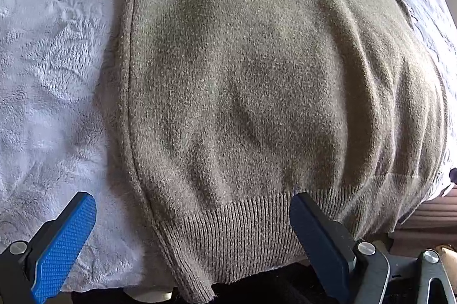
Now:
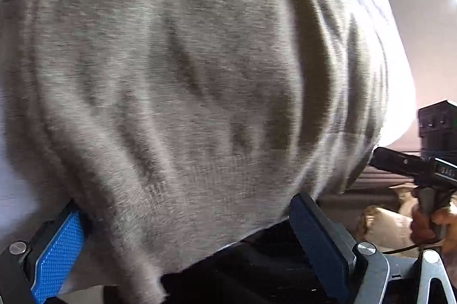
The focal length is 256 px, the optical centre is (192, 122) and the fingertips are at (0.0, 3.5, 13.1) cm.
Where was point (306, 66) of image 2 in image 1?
[350, 118]
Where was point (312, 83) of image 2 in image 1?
[354, 133]
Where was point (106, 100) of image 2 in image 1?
[182, 147]
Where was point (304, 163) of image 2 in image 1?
[347, 202]
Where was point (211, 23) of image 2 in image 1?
[266, 86]
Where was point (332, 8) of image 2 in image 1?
[381, 57]
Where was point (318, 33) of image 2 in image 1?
[364, 85]
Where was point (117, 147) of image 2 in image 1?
[184, 181]
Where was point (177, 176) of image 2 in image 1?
[232, 206]
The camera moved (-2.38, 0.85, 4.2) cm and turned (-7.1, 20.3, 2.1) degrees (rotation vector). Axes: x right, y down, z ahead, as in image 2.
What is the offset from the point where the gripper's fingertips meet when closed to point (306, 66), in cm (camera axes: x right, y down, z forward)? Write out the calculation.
Same point in image 1: (350, 118)
Lens distortion: too large to triangulate
Depth by eye ≈ 16.3 cm
Right of the camera ≈ 8.0 cm
Down from the camera ≈ -3.9 cm
From the fingertips = (right, down, depth) - fingertips = (8.0, -3.9, 16.3) - (0.0, 3.5, 13.1) = (8.0, -7.4, 3.2) cm
If I closed now, would that point be between the fingertips? no
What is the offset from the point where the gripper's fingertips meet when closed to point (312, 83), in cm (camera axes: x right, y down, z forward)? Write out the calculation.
Same point in image 1: (354, 133)
Lens distortion: too large to triangulate
Depth by eye ≈ 16.3 cm
Right of the camera ≈ 8.3 cm
Down from the camera ≈ -2.7 cm
From the fingertips = (right, down, depth) - fingertips = (8.3, -2.7, 16.3) - (0.0, 3.5, 13.1) = (8.3, -6.2, 3.2) cm
If I closed now, would that point be between the fingertips? no
